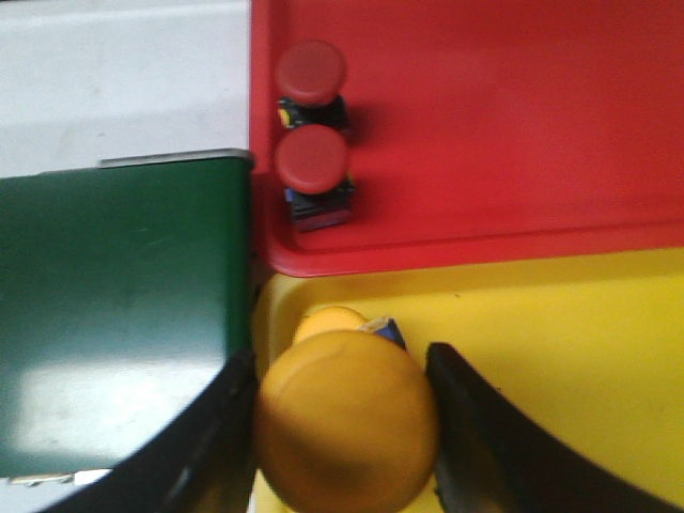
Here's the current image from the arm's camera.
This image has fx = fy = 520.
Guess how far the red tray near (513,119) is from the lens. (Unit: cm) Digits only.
35.3
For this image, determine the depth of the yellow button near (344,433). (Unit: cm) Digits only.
9.5
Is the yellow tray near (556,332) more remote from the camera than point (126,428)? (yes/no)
yes
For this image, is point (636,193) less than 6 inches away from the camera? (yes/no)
no
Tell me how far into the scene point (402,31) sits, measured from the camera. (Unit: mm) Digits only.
375
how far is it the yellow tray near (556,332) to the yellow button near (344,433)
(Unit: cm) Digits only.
25.3
